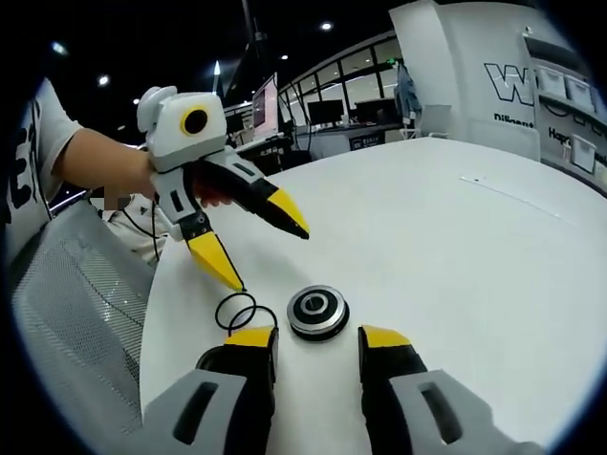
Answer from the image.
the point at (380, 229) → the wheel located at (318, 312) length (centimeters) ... 14
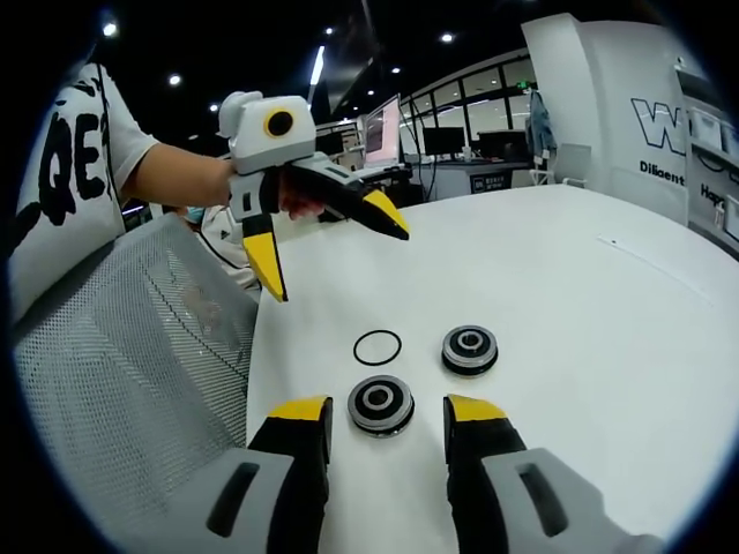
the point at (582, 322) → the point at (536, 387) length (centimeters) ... 10
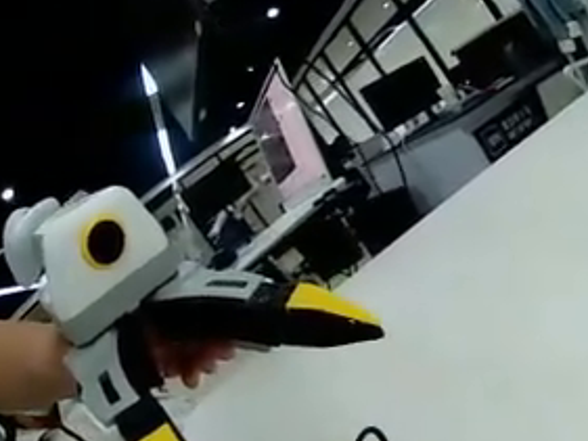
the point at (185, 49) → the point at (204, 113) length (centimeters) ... 26
